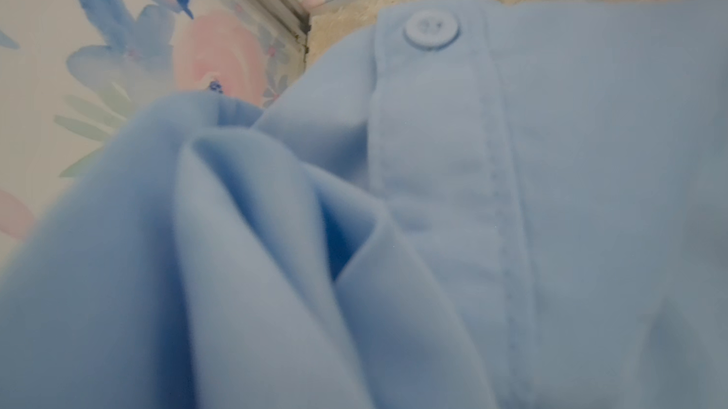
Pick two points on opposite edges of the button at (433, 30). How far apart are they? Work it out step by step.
True size ≈ 1.4 cm
Edges: (403, 30), (459, 30)
Size in the image = 459 − 403 = 56 px
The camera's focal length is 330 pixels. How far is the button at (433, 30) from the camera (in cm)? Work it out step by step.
Depth = focal length × true size / size in the image = 330 × 1.4 / 56 = 8.2 cm
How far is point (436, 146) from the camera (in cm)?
7.2
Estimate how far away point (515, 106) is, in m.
0.070
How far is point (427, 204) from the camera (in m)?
0.070
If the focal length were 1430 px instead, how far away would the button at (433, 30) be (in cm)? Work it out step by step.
Depth = focal length × true size / size in the image = 1430 × 1.4 / 56 = 35.7 cm
